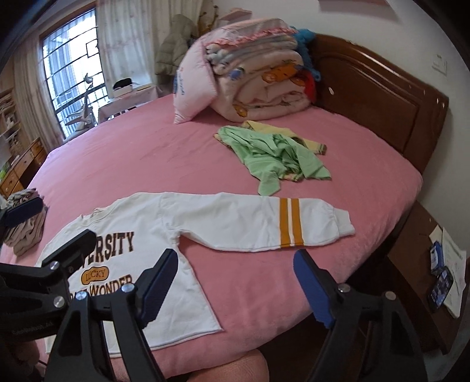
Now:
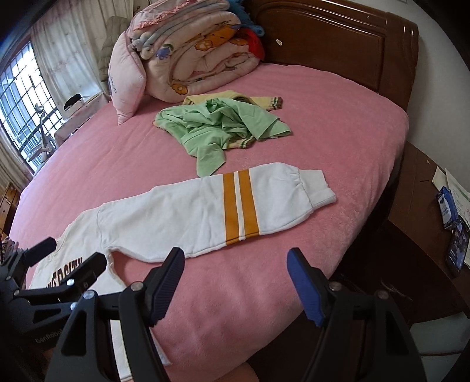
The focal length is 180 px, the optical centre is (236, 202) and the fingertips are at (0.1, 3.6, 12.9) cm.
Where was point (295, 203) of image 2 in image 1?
[328, 229]
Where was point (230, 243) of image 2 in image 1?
[283, 246]
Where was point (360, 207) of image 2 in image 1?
[369, 242]
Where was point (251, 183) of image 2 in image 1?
[300, 209]
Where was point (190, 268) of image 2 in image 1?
[249, 259]
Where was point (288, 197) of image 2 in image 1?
[324, 224]
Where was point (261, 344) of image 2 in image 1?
[289, 325]
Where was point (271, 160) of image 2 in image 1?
[314, 196]
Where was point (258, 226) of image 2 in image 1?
[303, 239]
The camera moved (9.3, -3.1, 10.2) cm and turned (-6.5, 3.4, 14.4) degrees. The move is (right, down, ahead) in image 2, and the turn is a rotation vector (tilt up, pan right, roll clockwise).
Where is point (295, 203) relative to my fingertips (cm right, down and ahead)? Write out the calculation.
In image 1: (328, 229)
Lens distortion: too large to triangulate
Estimated depth: about 25.1 cm
Right of the camera: about 8.6 cm
Down from the camera: about 0.1 cm
Offset = (right, down, depth) - fingertips = (8.6, 0.1, 25.1) - (0.1, 3.6, 12.9) = (8.5, -3.5, 12.2) cm
Would closing now pinch that exact spot? no
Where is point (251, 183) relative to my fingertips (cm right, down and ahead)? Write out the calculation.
In image 1: (300, 209)
Lens distortion: too large to triangulate
Estimated depth: about 30.5 cm
Right of the camera: about 2.7 cm
Down from the camera: about -3.2 cm
Offset = (right, down, depth) - fingertips = (2.7, -3.2, 30.5) - (0.1, 3.6, 12.9) = (2.6, -6.8, 17.6) cm
Would closing now pinch that exact spot? no
